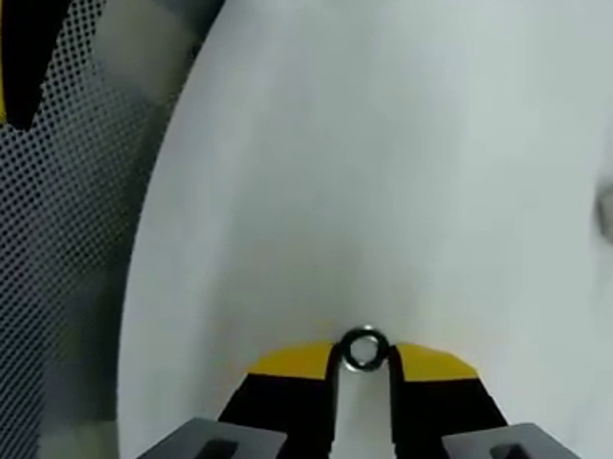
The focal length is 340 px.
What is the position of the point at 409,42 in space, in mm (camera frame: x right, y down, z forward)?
(46, -85, 135)

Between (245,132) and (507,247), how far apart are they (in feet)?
0.392

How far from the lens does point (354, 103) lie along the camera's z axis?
136 mm

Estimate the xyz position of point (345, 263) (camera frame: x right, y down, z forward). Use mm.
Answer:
(15, 13, 130)

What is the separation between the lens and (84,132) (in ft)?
0.438

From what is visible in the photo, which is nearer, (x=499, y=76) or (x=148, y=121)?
(x=499, y=76)

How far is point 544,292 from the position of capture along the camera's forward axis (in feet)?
0.379

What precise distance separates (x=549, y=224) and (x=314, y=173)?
0.102m

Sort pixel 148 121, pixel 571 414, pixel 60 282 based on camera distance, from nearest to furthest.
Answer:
pixel 571 414, pixel 60 282, pixel 148 121

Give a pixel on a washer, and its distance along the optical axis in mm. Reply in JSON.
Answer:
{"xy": [364, 350], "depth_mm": 124}

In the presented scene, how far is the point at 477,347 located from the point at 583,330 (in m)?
0.054

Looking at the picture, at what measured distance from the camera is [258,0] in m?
0.150

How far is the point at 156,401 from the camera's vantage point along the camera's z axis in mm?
137

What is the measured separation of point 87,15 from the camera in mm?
110

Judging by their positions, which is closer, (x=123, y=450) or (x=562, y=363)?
(x=562, y=363)

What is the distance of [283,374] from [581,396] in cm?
13.9

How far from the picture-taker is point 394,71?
0.134 m

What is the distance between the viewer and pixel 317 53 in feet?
0.461
